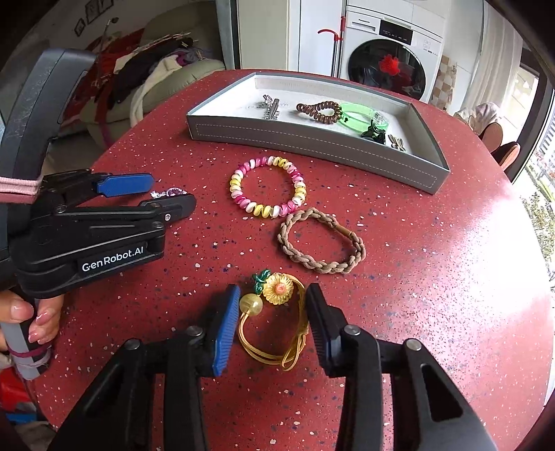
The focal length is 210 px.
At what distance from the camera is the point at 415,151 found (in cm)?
22.0

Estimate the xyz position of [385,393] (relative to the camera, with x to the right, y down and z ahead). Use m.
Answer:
(0.069, 0.095, 0.090)

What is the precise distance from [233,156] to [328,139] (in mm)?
96

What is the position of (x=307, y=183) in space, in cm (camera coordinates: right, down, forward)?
(3.1, -4.7, 18.2)

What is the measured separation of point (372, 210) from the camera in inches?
6.51

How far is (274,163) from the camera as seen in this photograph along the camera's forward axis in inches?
7.46

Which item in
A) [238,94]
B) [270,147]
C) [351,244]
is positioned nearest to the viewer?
[351,244]

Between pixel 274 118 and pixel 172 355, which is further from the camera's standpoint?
pixel 274 118

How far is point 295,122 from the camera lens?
23.9 cm

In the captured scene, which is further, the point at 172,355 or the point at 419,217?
the point at 419,217

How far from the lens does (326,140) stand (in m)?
0.180

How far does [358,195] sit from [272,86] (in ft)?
0.950

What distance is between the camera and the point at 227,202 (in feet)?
0.561

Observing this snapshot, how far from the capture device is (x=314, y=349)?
10.9cm

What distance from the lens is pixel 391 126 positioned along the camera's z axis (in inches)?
10.12

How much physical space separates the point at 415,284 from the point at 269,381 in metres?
0.120

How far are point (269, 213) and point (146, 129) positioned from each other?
0.283 m

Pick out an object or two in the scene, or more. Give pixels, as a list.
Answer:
- yellow sunflower hair tie (278,288)
- braided tan hair tie (288,250)
